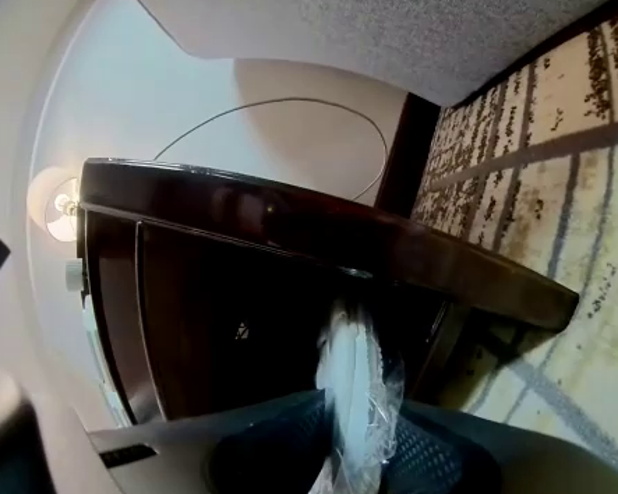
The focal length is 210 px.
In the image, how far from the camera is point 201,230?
12.5 centimetres

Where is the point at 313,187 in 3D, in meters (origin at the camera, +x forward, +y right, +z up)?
(0.619, 0.009, 0.172)

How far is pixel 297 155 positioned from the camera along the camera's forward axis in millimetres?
616

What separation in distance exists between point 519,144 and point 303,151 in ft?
1.735

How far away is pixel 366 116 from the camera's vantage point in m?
0.578

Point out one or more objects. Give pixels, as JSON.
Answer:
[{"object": "bagged slipper", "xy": [353, 392]}]

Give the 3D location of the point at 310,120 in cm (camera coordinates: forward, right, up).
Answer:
(60.1, -0.7, 37.2)

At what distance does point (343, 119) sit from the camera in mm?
589

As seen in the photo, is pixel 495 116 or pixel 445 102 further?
pixel 445 102

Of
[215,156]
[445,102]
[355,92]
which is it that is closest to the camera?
[445,102]

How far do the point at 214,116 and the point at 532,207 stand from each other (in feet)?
2.665

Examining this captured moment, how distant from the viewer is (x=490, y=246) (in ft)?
0.651

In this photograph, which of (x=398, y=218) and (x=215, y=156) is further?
(x=215, y=156)

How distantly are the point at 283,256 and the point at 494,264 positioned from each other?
117 millimetres

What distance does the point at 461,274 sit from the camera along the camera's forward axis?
0.296 feet

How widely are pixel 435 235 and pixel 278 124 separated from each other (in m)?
0.652

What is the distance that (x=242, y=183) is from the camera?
0.098 metres

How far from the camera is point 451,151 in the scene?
0.396 metres
